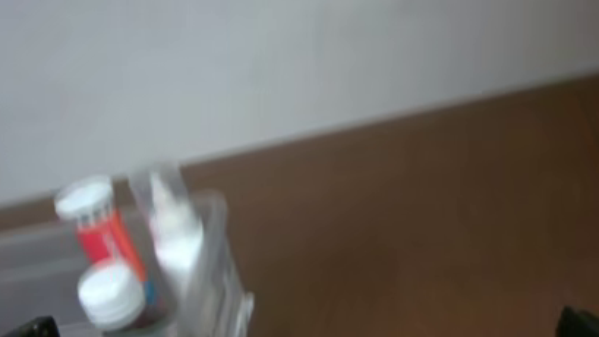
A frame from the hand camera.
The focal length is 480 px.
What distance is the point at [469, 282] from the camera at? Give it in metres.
0.339 metres
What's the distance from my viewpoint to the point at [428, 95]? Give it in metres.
0.608 metres
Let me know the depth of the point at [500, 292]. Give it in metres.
0.325 metres
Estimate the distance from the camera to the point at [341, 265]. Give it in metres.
0.388 metres
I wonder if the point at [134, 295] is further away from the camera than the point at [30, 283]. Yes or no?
no
